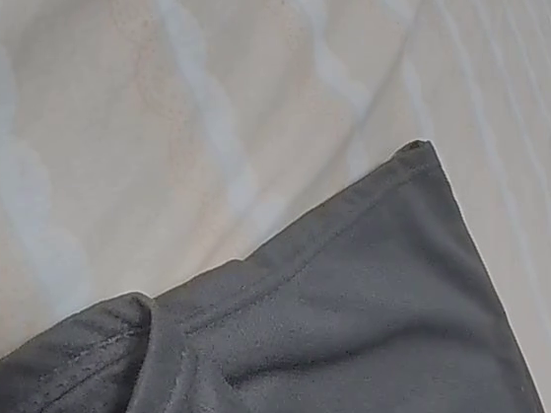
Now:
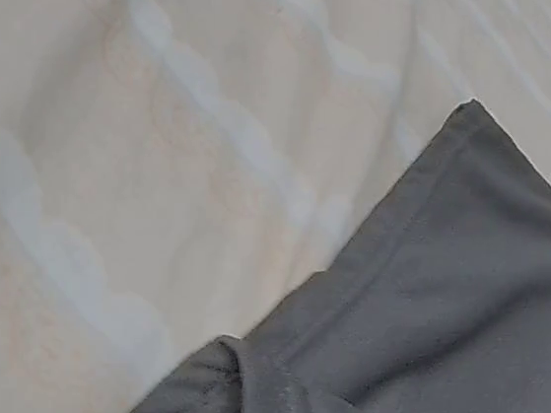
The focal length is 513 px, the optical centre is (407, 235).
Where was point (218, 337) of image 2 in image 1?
[132, 292]
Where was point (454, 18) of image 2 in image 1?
[440, 56]
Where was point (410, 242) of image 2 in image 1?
[326, 255]
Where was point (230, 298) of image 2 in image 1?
[151, 260]
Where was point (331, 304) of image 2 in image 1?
[240, 291]
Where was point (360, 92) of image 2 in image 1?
[329, 103]
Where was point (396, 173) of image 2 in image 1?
[335, 188]
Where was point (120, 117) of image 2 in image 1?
[107, 62]
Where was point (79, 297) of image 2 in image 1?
[22, 219]
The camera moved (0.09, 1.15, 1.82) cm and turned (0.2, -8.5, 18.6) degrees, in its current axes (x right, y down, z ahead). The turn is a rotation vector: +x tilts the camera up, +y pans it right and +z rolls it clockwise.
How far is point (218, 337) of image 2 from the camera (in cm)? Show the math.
In image 1: (132, 292)
Lens distortion: too large to triangulate
Estimated depth ~ 13.9 cm
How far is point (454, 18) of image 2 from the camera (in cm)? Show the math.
In image 1: (440, 56)
Lens distortion: too large to triangulate
Estimated depth ~ 32.0 cm
